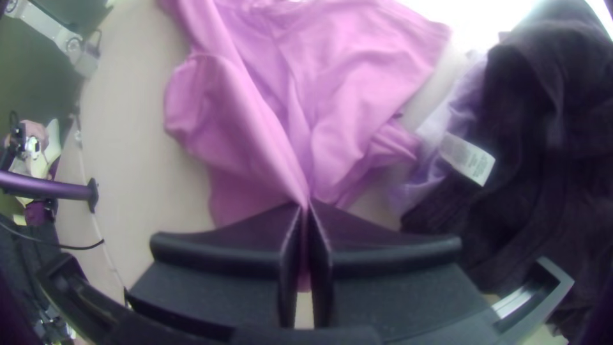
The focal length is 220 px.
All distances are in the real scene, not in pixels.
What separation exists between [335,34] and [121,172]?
1.103ft

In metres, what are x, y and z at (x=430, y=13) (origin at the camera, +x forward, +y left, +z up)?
(0.206, -0.155, 0.168)

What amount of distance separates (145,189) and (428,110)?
0.33 m

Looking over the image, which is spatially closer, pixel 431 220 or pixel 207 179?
pixel 431 220

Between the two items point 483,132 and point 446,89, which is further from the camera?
point 446,89

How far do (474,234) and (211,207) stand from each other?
219 millimetres

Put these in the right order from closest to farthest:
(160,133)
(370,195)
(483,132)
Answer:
(483,132) → (370,195) → (160,133)

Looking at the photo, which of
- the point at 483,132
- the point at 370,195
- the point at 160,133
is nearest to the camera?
the point at 483,132

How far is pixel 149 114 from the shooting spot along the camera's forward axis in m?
0.24

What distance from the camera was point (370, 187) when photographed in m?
0.18

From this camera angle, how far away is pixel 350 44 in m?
0.19

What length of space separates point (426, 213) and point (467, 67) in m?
0.18

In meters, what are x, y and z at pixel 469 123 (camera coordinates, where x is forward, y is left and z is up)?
(0.111, -0.103, 0.015)

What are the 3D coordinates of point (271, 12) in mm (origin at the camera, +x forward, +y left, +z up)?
(210, 39, 149)

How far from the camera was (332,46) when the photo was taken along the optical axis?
0.640ft

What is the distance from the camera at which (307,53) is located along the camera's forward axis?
197 mm

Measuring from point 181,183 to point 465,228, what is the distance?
0.26 metres

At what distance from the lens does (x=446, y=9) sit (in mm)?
203

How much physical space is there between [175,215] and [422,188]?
0.24 m

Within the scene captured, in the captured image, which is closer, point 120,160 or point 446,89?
point 446,89

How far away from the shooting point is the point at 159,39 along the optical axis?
0.891 ft

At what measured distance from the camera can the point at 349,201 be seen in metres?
0.17

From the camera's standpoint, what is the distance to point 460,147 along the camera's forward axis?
10.1 cm
